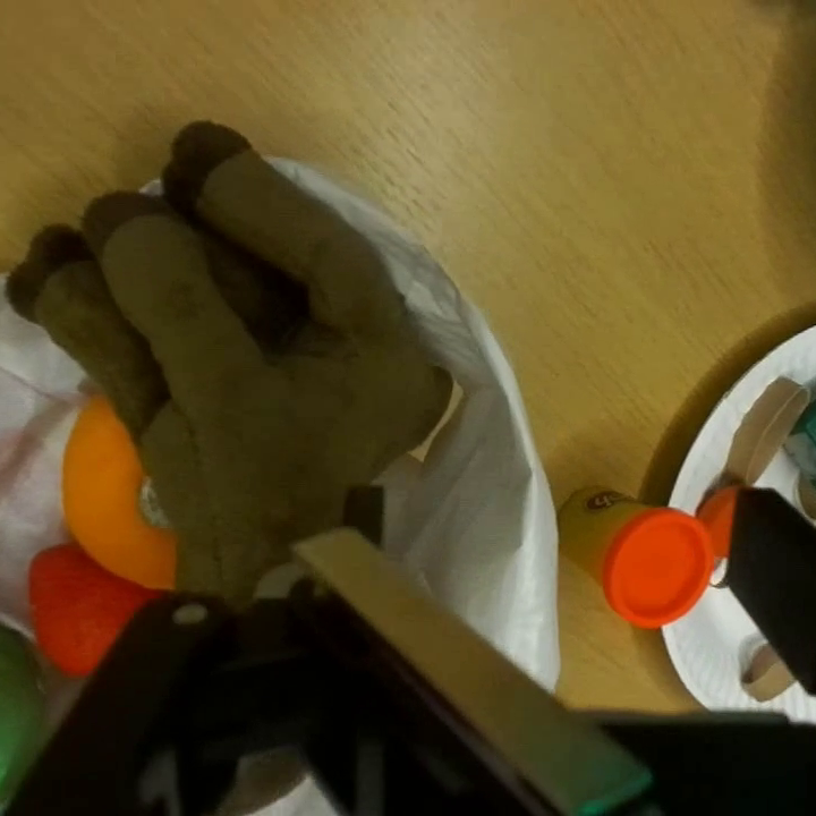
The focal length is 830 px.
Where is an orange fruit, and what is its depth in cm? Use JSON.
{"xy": [130, 547], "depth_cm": 25.9}
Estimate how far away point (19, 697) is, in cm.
25.7
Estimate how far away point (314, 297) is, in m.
0.234
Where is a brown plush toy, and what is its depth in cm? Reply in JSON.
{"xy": [221, 304], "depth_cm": 21.6}
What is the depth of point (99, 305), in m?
0.227
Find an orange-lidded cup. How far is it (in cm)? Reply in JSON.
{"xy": [639, 545], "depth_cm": 33.8}
